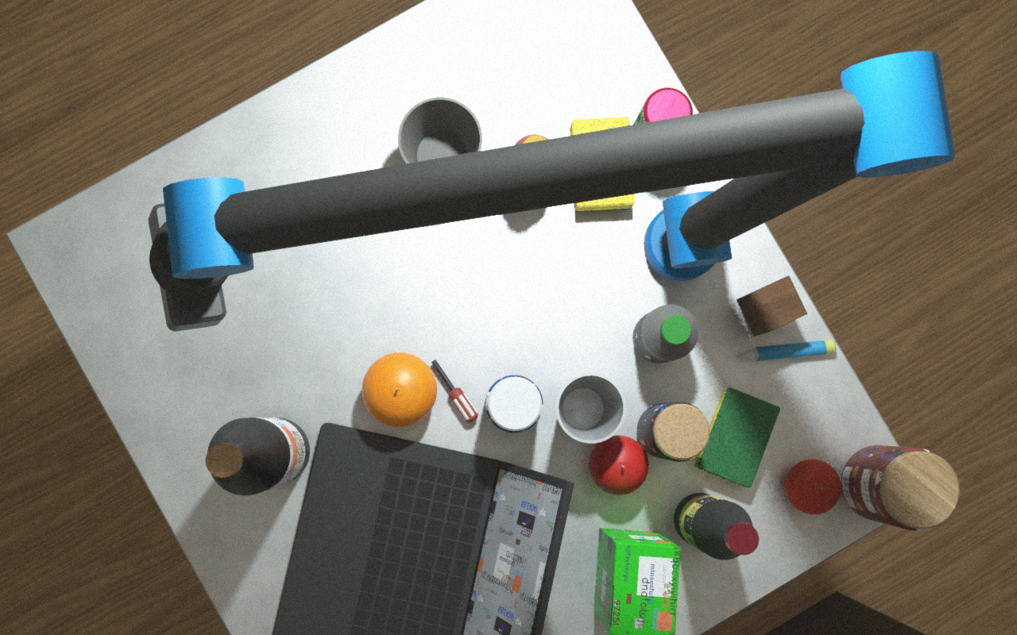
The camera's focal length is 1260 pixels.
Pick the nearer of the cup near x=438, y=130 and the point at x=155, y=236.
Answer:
point at x=155, y=236
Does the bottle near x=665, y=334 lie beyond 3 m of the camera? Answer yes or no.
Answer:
no
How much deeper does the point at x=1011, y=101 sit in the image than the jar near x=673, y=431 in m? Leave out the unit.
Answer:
1.09
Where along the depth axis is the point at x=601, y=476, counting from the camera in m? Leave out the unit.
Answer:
1.37
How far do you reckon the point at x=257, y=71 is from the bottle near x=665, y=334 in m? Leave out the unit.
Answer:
1.31
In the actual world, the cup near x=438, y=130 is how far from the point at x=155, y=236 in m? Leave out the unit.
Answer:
0.42
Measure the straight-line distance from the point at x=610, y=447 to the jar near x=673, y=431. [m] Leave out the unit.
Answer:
0.10
